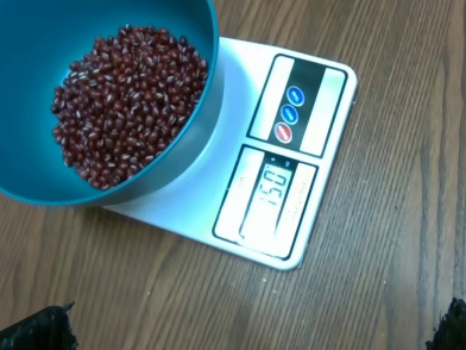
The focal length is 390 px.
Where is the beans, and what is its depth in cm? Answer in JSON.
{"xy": [128, 91], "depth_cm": 25.5}
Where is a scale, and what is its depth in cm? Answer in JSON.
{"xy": [235, 74], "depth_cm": 28.5}
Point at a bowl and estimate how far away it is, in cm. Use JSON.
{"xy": [11, 49], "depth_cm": 25.7}
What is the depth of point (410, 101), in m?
0.28
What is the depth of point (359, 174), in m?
0.27
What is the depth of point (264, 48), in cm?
28.7
